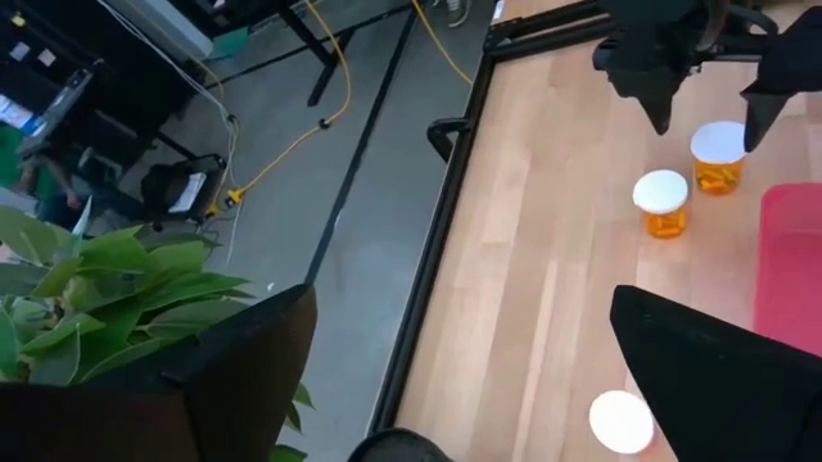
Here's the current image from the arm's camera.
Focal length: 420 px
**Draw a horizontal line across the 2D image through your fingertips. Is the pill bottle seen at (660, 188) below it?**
No.

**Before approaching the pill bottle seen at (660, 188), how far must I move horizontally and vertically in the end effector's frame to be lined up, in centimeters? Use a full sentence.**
The in-plane displacement from the gripper axis to the pill bottle seen at (660, 188) amounts to 22.3 centimeters to the right and 3.7 centimeters down.

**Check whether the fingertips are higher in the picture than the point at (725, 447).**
Yes.

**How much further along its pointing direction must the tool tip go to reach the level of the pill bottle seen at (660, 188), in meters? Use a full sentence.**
The approach-axis offset between the TCP and the pill bottle seen at (660, 188) is 0.289 meters.

